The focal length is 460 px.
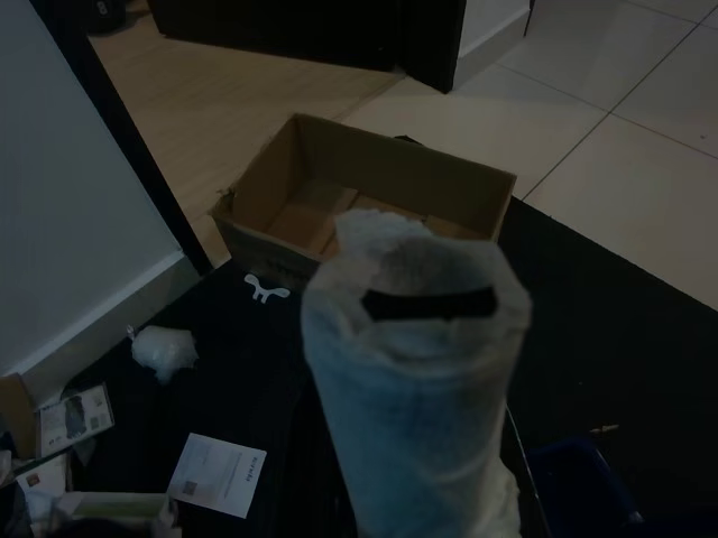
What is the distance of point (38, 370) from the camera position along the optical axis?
0.698 m

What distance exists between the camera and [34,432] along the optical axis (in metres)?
0.692

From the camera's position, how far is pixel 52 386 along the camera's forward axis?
73.8 centimetres

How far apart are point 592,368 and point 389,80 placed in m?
0.913

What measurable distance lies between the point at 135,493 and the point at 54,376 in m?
0.242

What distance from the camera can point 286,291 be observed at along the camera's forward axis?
826mm

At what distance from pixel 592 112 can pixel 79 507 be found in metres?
1.324

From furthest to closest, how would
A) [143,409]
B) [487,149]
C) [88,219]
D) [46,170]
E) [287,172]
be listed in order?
[487,149] > [287,172] > [143,409] > [88,219] > [46,170]

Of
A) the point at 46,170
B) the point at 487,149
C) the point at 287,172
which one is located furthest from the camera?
the point at 487,149

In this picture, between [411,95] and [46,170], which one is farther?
[411,95]

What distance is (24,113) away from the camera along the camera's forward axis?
486 mm

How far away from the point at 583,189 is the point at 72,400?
1059mm

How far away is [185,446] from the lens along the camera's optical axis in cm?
68.2

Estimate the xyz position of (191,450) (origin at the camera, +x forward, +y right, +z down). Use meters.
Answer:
(0.679, -0.249, 0.278)

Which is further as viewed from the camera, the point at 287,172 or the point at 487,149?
the point at 487,149

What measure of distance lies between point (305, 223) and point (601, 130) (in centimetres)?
76.9

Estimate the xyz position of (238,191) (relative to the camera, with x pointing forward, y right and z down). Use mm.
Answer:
(763, -200, -121)

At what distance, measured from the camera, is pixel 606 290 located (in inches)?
31.86

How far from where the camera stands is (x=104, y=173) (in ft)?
1.958

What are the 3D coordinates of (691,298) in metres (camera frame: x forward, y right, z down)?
(0.798, 0.587, 0.062)

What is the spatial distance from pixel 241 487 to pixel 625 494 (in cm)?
49.0

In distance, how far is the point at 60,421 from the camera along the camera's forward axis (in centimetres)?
69.2

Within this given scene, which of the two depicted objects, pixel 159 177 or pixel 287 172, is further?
pixel 287 172
